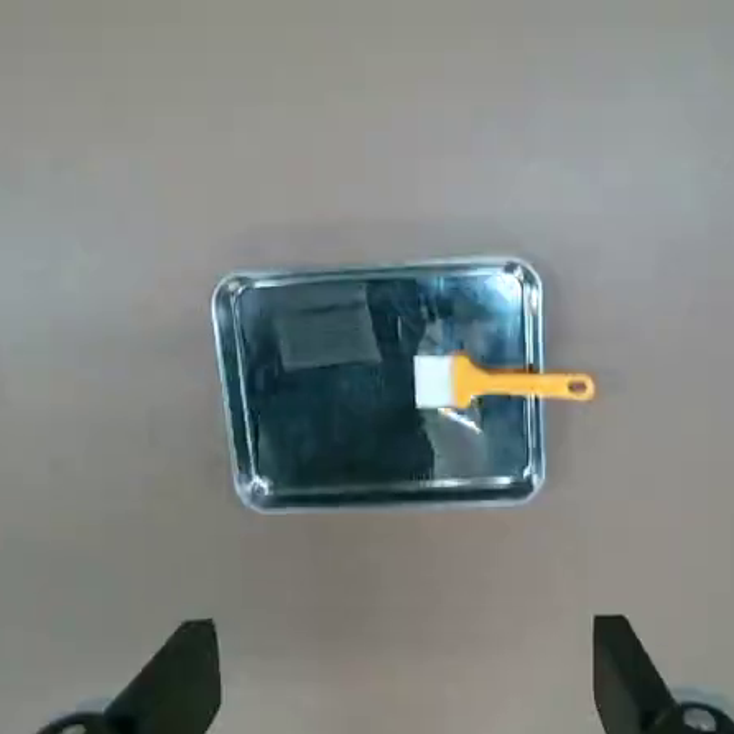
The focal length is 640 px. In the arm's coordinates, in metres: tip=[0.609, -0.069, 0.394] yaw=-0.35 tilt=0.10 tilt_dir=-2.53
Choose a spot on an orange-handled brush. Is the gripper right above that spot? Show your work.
Orange-handled brush: at (502, 382)
Where the gripper would land: (464, 372)
Offset right in the picture ≈ 0.032 m
Offset up in the picture ≈ -0.006 m
Picture right, in the arm's axes = (cos(yaw), sin(yaw)) = (cos(-0.35), sin(-0.35)) = (0.939, -0.343)
Picture up, in the arm's axes = (-sin(yaw), cos(yaw)) = (0.343, 0.939)
Move = offset right · picture right + offset up · picture up = 0.032 · (0.939, -0.343) + (-0.006) · (0.343, 0.939) = (0.028, -0.017) m
New position = tip + move = (0.609, -0.069) + (0.028, -0.017) = (0.637, -0.086) m
Distance to move = √(0.028² + (-0.017)²) = 0.033 m
Lined up (within 0.02 m)? 0.033 ≥ 0.02, so no
